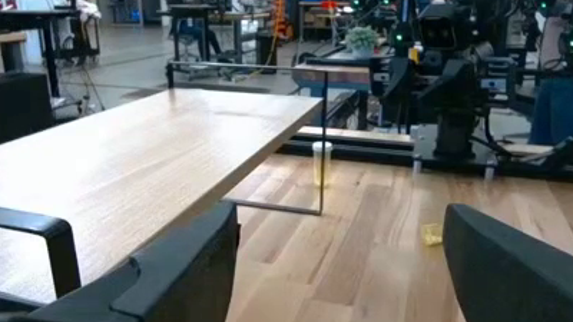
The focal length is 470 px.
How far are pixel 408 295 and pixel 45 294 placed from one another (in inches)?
12.11

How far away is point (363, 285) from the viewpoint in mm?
429

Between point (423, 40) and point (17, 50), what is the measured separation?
3759 mm

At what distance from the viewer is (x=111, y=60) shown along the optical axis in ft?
14.40

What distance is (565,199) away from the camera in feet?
1.97

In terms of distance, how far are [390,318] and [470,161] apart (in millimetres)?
378

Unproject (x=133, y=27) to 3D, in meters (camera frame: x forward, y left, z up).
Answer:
(4.750, 1.548, 1.360)

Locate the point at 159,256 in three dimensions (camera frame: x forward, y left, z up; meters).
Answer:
(0.077, 0.021, -0.016)

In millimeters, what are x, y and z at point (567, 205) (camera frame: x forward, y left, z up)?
(580, -363, -57)

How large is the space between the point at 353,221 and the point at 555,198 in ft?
0.94

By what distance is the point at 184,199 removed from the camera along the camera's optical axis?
25.4 cm

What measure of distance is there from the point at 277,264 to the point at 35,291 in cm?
29.2

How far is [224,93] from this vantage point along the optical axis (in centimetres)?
54.0

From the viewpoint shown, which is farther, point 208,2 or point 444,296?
point 208,2

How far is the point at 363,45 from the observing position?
6.920 ft

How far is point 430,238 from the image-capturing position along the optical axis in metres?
0.51

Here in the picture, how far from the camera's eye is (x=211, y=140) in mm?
354

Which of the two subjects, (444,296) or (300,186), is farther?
(300,186)

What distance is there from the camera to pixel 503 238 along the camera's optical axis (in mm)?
85

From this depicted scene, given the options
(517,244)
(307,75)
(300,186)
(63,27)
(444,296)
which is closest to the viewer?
(517,244)

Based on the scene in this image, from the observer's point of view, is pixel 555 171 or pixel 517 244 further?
pixel 555 171

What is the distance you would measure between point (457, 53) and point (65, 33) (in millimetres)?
4391

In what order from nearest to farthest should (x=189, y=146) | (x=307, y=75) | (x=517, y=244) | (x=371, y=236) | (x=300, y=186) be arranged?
(x=517, y=244) < (x=189, y=146) < (x=371, y=236) < (x=300, y=186) < (x=307, y=75)
